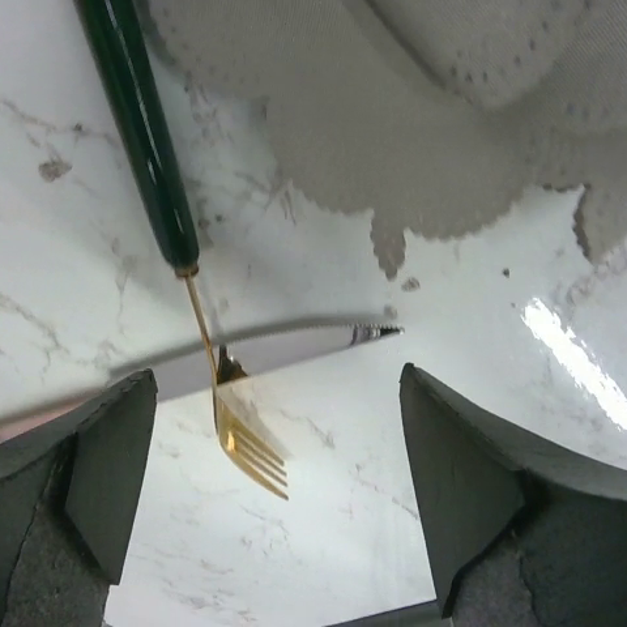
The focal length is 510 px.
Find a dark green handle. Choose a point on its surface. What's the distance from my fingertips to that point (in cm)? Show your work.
Where the fingertips would meet: at (275, 379), depth ≈ 14.9 cm
Dark green handle: at (110, 20), depth ≈ 11.0 cm
Ahead = object depth - fingertip depth = 11.0 - 14.9 = -3.9 cm
Right of the fingertips ≈ -3.6 cm
Down from the fingertips ≈ -8.3 cm
Straight-line distance = sqrt(ahead^2 + right^2 + down^2) = sqrt((-3.9)^2 + (-3.6)^2 + (-8.3)^2) = 9.9 cm
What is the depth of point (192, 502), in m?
0.25
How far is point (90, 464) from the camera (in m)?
0.10
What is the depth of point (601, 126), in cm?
10.6
